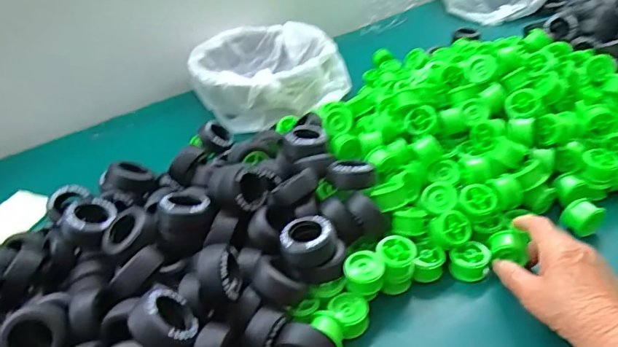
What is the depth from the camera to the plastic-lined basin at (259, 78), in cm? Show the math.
Edge pixels: (199, 98), (337, 44)
True size across the view ≈ 23.9 cm
Size in pixels = √((337 − 199)² + (98 − 44)²) = 148 px
Focal length ≈ 470 px
Depth = focal length × true size ÷ size in pixels = 470 × 23.9 ÷ 148 = 75.9 cm
